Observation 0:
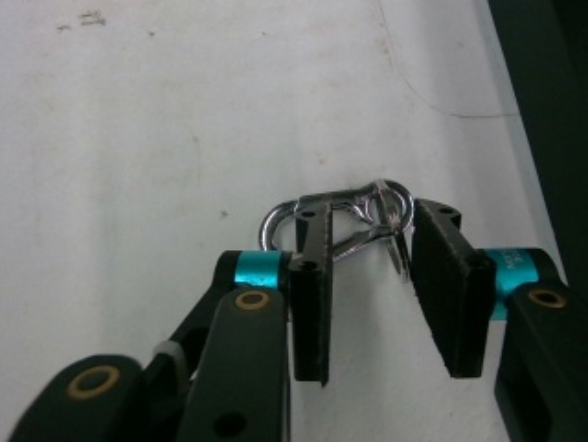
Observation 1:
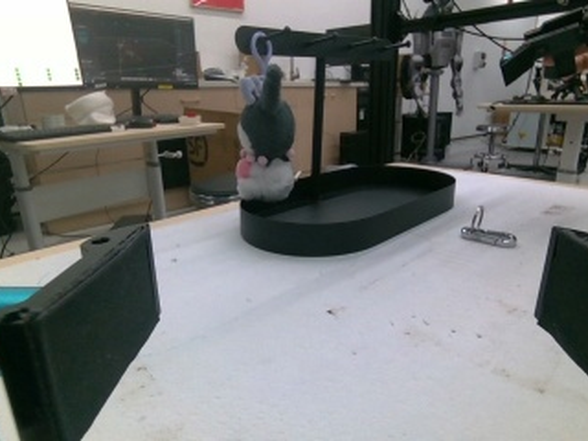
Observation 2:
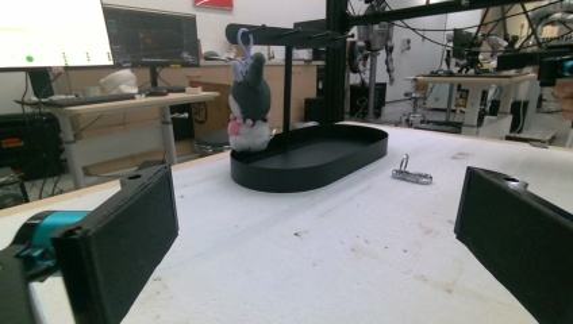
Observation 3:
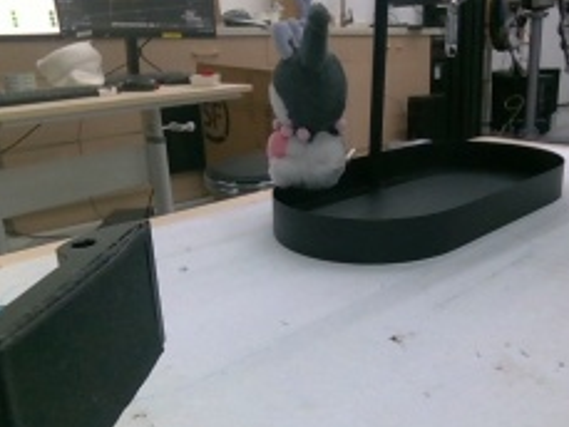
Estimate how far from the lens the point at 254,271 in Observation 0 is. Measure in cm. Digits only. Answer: 8.1
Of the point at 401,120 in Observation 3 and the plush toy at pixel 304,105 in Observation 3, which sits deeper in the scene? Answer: point at 401,120 in Observation 3
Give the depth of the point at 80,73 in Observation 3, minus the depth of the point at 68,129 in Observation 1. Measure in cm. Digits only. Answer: 31.5
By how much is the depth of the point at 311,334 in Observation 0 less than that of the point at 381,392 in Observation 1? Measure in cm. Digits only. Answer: 10.6
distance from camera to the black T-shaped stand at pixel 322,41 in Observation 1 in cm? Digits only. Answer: 42.1
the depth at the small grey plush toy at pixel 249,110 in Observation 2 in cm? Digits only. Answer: 37.9
